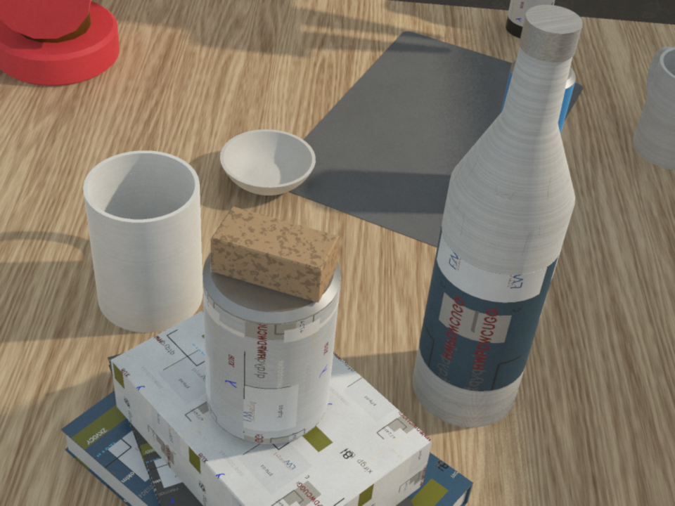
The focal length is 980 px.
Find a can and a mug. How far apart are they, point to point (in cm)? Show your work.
Can: pixel (266, 357), depth ≈ 51.8 cm
Mug: pixel (145, 251), depth ≈ 68.3 cm
Gap across the image ≈ 11.1 cm
Depth gap = 68.3 − 51.8 = 16.5 cm
Straight-line distance = √(gap across the image² + depth gap²) = √(11.1² + 16.5²) = 19.9 cm
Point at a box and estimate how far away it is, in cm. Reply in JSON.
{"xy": [245, 473], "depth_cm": 55.9}
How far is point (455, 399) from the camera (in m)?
0.678
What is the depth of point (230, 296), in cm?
50.7
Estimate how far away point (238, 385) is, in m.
0.539
